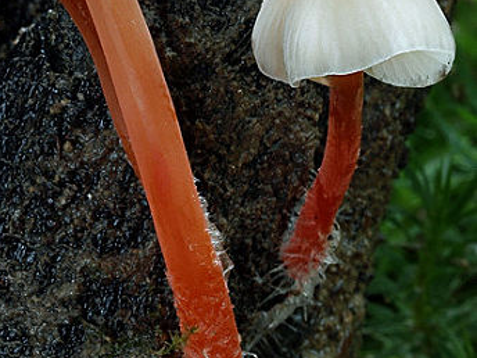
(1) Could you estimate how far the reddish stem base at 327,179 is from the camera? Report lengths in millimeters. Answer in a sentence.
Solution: Measured from the camera, the reddish stem base at 327,179 is 129 mm away.
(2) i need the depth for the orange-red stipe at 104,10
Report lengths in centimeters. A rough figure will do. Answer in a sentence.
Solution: From the lens, the orange-red stipe at 104,10 is about 12 cm away.
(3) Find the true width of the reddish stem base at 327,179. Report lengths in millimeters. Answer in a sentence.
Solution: For the reddish stem base at 327,179, the width is 3 mm.
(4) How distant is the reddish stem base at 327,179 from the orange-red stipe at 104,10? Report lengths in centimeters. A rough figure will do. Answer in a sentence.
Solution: The estimated distance from the reddish stem base at 327,179 to the orange-red stipe at 104,10 is 2 cm.
